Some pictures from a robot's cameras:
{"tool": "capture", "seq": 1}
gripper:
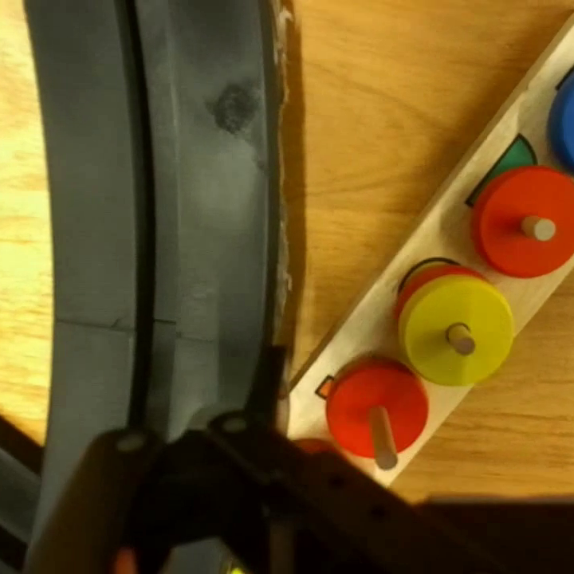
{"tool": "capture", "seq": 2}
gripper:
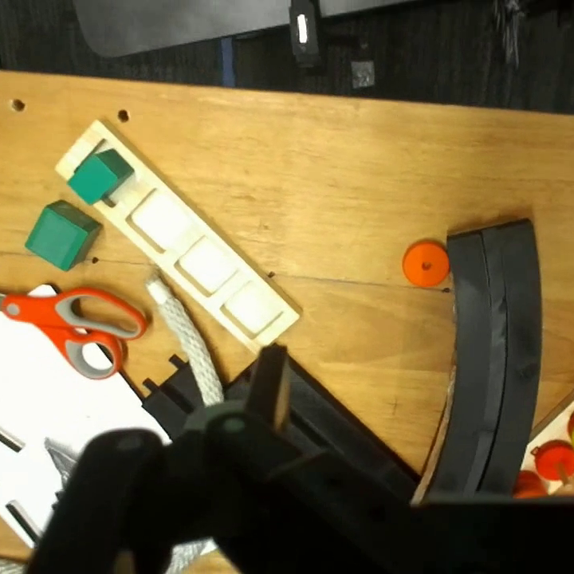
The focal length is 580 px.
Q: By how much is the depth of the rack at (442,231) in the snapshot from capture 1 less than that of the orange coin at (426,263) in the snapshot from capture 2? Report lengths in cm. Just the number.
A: 27.4
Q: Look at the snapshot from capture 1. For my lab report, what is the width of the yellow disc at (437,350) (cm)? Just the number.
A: 3.6
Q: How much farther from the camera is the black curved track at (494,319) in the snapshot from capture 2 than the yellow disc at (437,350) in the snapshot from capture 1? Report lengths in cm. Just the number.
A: 27.2
